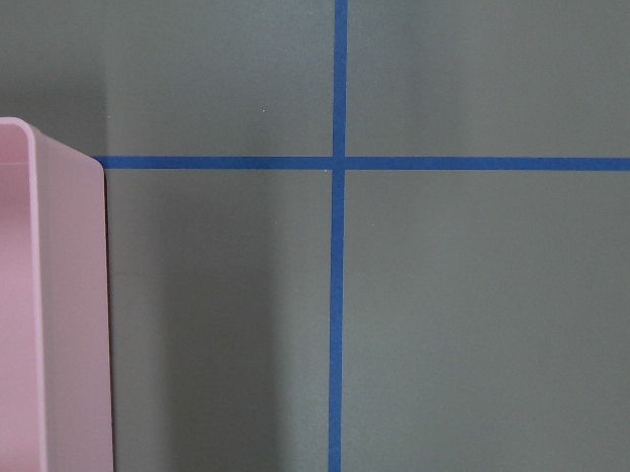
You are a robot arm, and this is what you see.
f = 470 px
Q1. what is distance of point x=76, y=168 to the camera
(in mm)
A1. 327 millimeters

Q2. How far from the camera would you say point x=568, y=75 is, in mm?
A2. 361 millimeters

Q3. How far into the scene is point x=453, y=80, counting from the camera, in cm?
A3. 37 centimeters

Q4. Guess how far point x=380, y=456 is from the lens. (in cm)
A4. 37 centimeters

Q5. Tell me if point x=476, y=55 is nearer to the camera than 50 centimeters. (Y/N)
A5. Y

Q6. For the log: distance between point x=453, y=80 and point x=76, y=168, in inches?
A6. 11 inches

